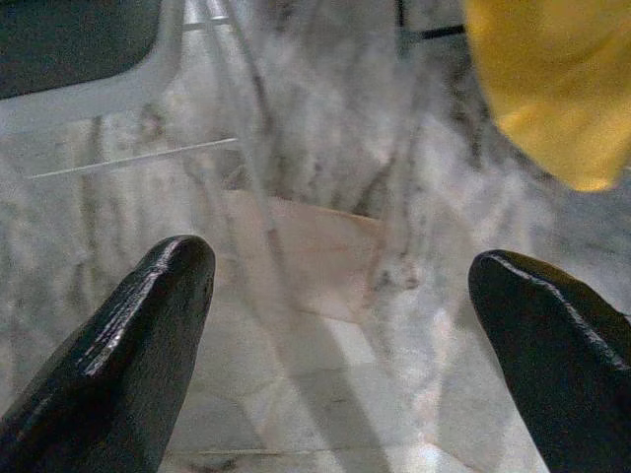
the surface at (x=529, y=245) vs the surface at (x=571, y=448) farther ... surface at (x=529, y=245)
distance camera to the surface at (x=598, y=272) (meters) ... 0.679
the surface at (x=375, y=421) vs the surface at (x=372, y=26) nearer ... surface at (x=375, y=421)
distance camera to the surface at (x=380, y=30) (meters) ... 0.957
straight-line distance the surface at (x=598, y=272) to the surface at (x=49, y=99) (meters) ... 0.839
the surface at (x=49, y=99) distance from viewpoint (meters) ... 0.443
